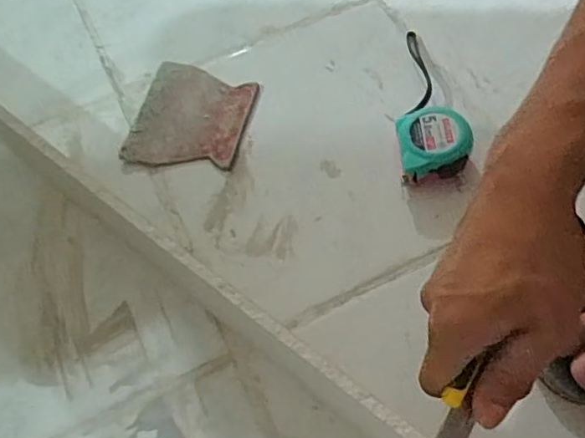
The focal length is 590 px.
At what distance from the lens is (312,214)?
0.525m

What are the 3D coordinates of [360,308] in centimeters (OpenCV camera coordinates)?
(5.5, 7.3, 48.1)

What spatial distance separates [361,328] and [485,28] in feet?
1.198

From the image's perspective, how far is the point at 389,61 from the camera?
60.5 cm

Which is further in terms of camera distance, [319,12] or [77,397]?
[319,12]

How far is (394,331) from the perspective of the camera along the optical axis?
0.471m

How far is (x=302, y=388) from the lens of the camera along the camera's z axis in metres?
0.452

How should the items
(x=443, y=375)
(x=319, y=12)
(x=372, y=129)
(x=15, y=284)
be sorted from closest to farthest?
1. (x=443, y=375)
2. (x=15, y=284)
3. (x=372, y=129)
4. (x=319, y=12)

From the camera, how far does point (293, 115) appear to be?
583 mm

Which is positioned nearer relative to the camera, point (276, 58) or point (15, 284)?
point (15, 284)

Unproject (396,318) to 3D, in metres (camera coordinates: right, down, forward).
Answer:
(0.084, 0.080, 0.475)

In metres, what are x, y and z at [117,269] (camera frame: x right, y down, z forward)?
(-0.149, 0.043, 0.505)

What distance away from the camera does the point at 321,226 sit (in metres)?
0.521

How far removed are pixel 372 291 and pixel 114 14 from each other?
433mm

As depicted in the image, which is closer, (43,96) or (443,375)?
(443,375)

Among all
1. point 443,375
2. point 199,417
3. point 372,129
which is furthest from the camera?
point 372,129

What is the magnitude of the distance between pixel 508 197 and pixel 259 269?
24.7 cm

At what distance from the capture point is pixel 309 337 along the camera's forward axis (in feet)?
1.545

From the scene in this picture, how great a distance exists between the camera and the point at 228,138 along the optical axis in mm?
567

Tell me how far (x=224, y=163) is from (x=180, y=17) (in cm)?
21.3

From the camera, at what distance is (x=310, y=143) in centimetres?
56.2

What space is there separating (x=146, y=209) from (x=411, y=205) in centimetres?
23.8

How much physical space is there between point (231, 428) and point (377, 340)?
0.130m
